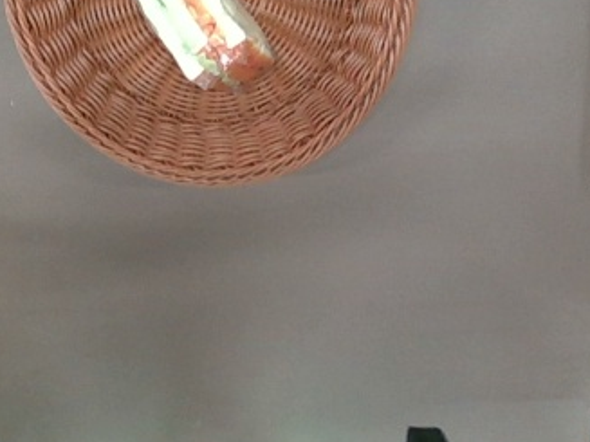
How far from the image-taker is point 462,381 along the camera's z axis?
0.697m

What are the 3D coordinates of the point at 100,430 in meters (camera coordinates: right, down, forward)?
(-0.199, 0.213, 0.703)

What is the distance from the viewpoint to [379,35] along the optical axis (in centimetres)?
51.7

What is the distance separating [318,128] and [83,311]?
11.31 inches

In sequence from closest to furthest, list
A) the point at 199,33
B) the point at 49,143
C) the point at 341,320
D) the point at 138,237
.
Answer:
the point at 199,33
the point at 49,143
the point at 138,237
the point at 341,320

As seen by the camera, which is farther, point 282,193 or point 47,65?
point 282,193

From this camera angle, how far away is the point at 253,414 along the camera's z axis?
70.3cm

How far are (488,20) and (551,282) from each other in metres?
0.250

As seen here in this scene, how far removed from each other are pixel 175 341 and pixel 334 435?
192 mm

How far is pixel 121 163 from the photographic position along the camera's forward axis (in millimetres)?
595

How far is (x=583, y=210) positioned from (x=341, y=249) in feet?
0.707

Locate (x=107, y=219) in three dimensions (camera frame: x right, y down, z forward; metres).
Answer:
(-0.167, -0.002, 0.613)

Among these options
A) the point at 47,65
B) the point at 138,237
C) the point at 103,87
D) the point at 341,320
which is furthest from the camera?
the point at 341,320

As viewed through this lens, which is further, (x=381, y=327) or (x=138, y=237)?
(x=381, y=327)

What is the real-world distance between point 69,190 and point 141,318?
14.0 cm

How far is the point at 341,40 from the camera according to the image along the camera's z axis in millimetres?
547

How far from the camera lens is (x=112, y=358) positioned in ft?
2.199

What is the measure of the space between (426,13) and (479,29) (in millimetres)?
45

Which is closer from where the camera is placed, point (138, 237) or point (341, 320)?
point (138, 237)

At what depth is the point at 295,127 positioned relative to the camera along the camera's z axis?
21.82 inches

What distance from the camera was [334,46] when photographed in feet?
1.804

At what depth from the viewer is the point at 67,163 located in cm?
59.1

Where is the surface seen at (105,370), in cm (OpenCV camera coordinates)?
(-18.6, 14.6, 67.5)
